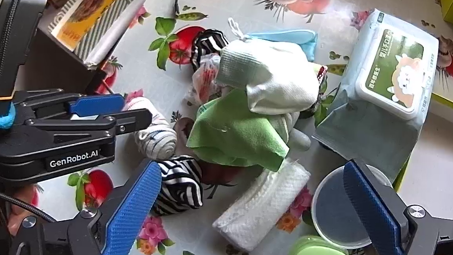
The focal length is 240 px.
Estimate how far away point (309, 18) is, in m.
0.318
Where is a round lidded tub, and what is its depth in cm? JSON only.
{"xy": [337, 216], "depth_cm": 16.3}
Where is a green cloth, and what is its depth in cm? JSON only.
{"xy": [235, 130], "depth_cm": 20.3}
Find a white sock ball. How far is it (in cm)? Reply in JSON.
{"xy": [154, 137], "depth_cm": 24.5}
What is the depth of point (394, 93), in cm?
18.4
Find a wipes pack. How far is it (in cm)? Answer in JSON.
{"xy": [392, 70], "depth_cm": 19.4}
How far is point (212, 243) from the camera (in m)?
0.221
